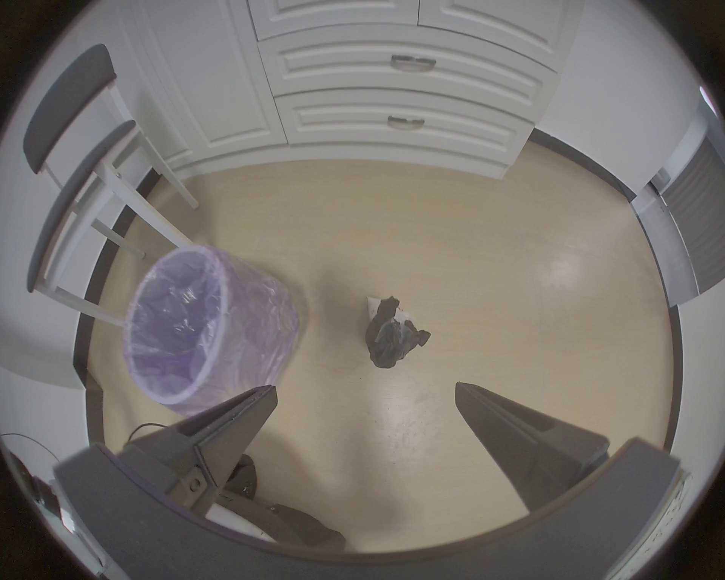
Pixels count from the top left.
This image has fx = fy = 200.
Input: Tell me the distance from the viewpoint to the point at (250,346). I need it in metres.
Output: 0.226 metres
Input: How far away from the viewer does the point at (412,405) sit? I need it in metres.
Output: 0.365 metres
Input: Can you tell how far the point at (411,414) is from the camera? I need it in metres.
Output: 0.359 metres
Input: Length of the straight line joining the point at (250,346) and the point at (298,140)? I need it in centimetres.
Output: 68.7 centimetres
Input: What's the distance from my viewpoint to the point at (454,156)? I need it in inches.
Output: 21.9 inches
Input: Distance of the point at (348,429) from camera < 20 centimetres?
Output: Nope
